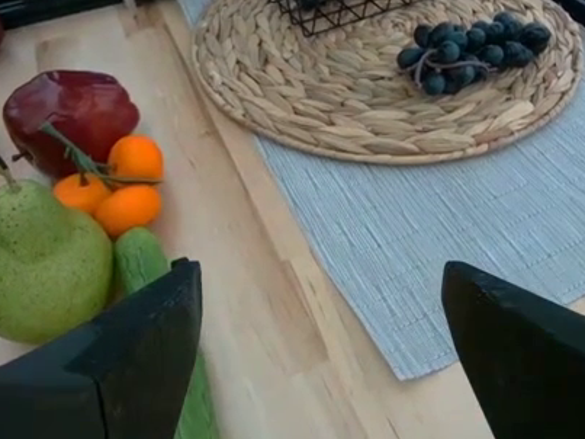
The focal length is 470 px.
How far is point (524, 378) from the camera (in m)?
0.077
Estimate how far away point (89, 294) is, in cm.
26.1
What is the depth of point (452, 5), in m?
0.486
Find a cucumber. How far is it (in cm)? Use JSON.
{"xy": [141, 262], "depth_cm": 27.7}
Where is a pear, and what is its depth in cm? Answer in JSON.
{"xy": [42, 265], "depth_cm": 24.4}
